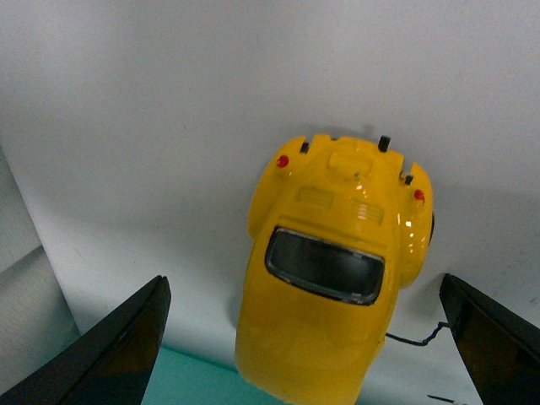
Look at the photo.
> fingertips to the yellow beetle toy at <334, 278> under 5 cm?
yes
